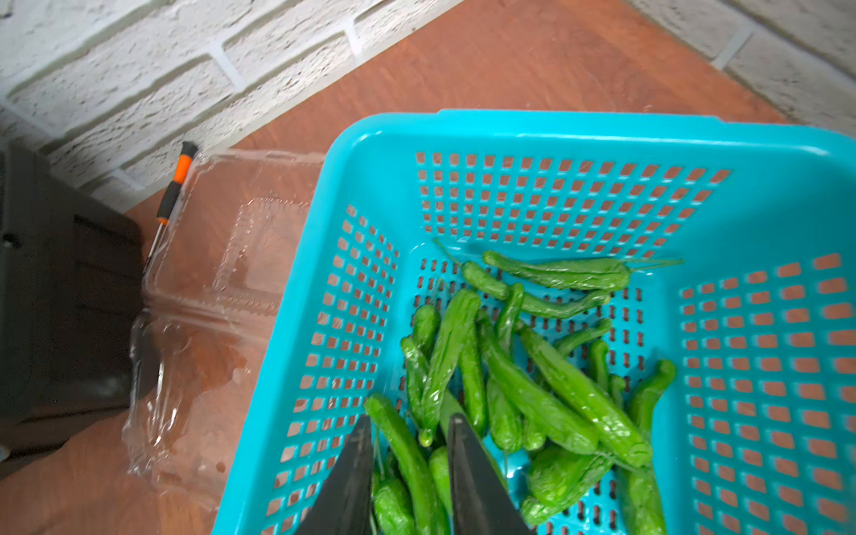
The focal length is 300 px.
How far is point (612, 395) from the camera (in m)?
0.187
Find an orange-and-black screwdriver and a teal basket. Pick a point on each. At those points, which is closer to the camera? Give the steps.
Orange-and-black screwdriver: at (188, 147), depth ≈ 34.7 cm
Teal basket: at (533, 186), depth ≈ 17.9 cm
Compare the depths: 17.9 < 34.7
Closer to the camera: teal basket
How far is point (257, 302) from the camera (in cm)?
27.3
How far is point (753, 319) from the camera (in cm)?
15.5
